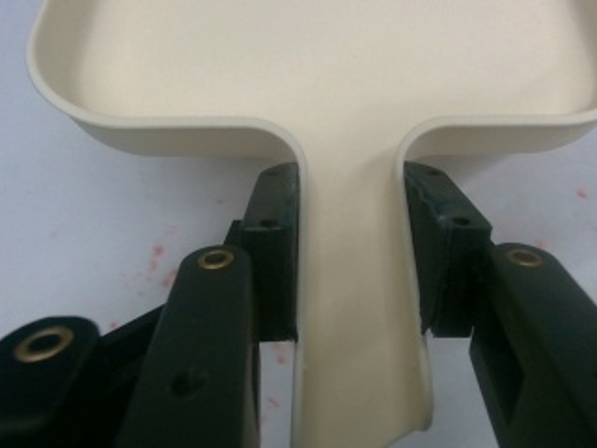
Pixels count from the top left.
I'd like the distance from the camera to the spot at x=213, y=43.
13.7 centimeters
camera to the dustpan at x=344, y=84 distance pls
12.8 centimeters
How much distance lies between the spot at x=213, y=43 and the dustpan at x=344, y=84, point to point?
4.6 centimeters
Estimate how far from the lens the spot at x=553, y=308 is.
5.5 centimeters
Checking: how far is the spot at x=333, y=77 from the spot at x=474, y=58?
4.6 centimeters
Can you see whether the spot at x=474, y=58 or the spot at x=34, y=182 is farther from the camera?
the spot at x=34, y=182
